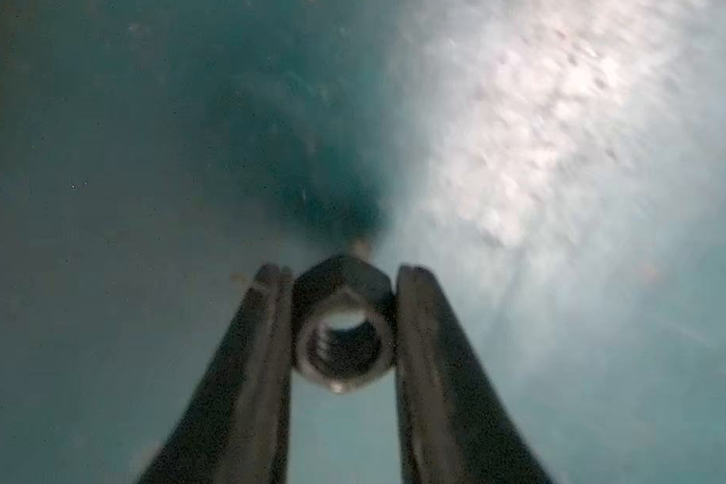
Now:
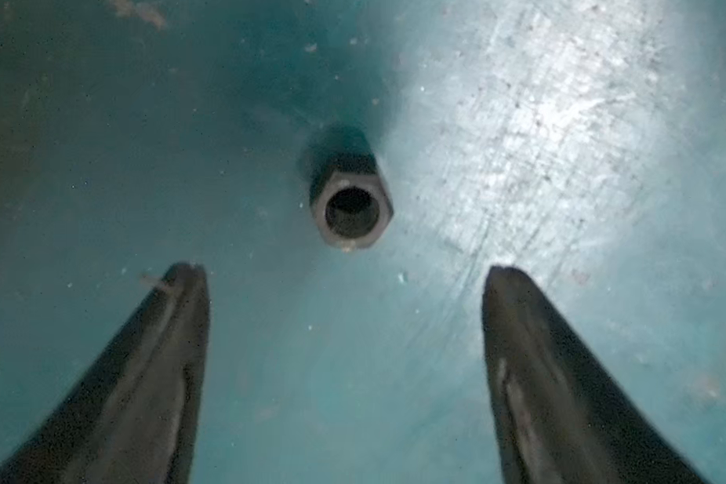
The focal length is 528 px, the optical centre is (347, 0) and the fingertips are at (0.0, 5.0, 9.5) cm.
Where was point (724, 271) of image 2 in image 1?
out of view
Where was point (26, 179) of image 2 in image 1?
out of view
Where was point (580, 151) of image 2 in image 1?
[652, 117]
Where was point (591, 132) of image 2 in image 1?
[666, 93]
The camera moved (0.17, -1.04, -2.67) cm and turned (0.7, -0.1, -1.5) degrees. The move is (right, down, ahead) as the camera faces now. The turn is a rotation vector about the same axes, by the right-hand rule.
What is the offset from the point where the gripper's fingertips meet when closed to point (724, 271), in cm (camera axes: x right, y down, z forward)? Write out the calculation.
Match in image 1: out of view, so can't triangulate
Estimated depth ≈ 13.5 cm
Right of the camera ≈ 9.7 cm
Down from the camera ≈ 6.5 cm
From the fingertips = (right, down, depth) − fingertips = (9.7, 6.5, 13.5) − (0.0, 5.0, 9.5) = (9.7, 1.5, 4.0) cm
Between the fingers? no
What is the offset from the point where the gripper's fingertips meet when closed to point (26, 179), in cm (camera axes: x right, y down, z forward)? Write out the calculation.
Match in image 1: out of view, so can't triangulate
Estimated depth ≈ 12.6 cm
Right of the camera ≈ -7.7 cm
Down from the camera ≈ 4.0 cm
From the fingertips = (right, down, depth) − fingertips = (-7.7, 4.0, 12.6) − (0.0, 5.0, 9.5) = (-7.7, -1.0, 3.1) cm
Between the fingers? no
